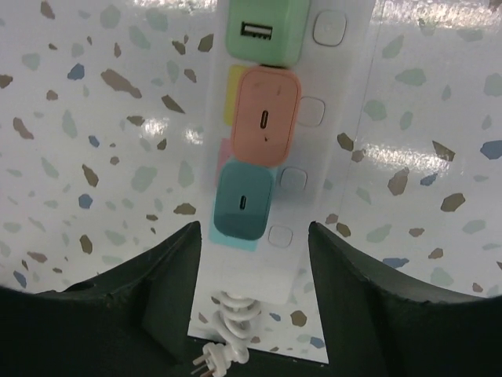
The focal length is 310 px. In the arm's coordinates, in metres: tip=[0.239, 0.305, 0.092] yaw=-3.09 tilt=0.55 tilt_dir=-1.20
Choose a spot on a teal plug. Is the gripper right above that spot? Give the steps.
Teal plug: pixel (245, 192)
Where the gripper would land: (255, 228)
Offset right in the image ≈ -0.005 m
Offset up in the image ≈ 0.018 m
Image right, in the arm's axes = (cos(yaw), sin(yaw)) = (cos(-3.09), sin(-3.09)) = (-0.999, -0.052)
Image up, in the arm's axes = (-sin(yaw), cos(yaw)) = (0.052, -0.999)
Move = offset right * image right + offset up * image up = -0.005 * (-0.999, -0.052) + 0.018 * (0.052, -0.999) = (0.006, -0.018) m
Target = tip + move = (0.239, 0.305) + (0.006, -0.018) = (0.245, 0.287) m
Length of the move = sqrt(0.006^2 + (-0.018)^2) = 0.019 m
Lined up (within 0.02 m)? 0.019 < 0.02, so yes
